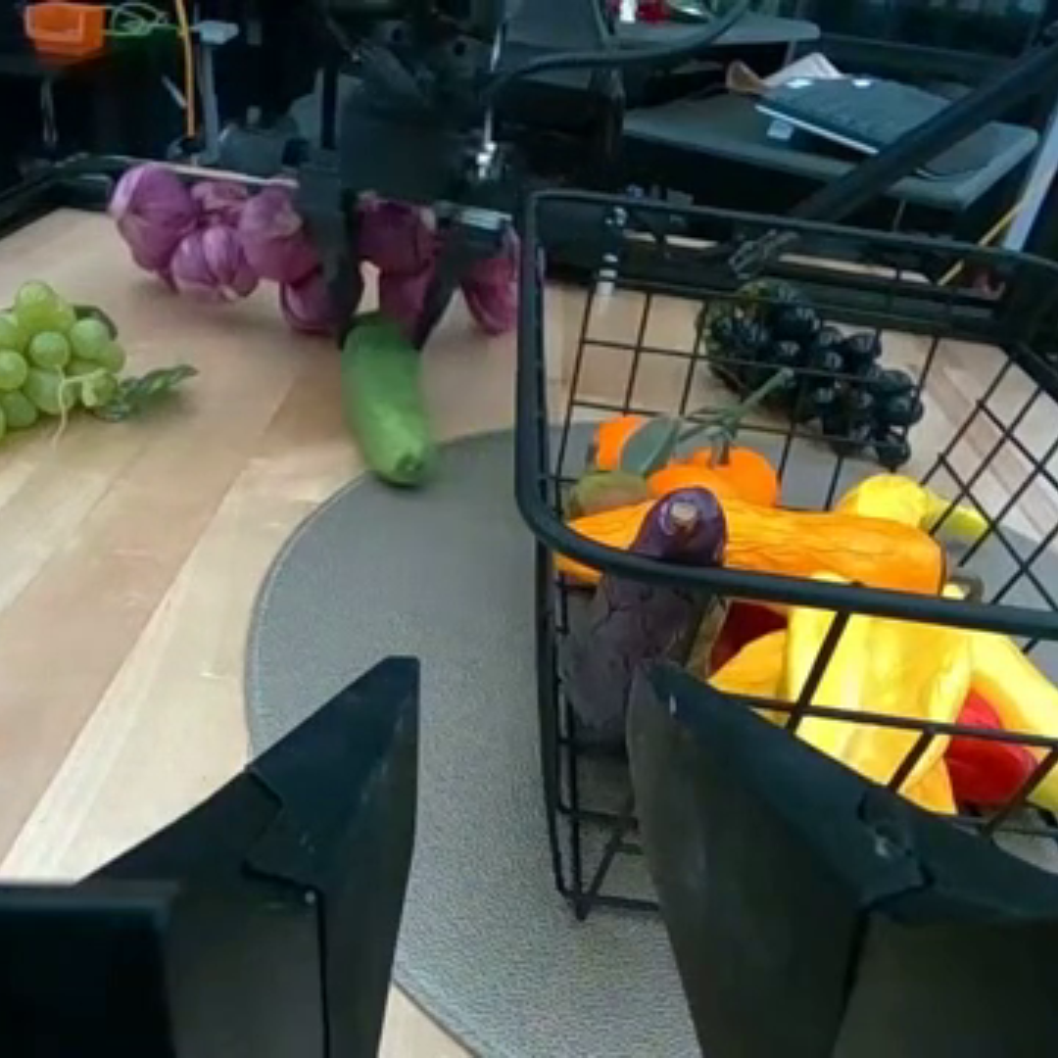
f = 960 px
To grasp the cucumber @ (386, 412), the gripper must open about 3.8 cm.
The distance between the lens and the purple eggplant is 26.0 cm.
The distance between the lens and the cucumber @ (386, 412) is 43.6 cm.
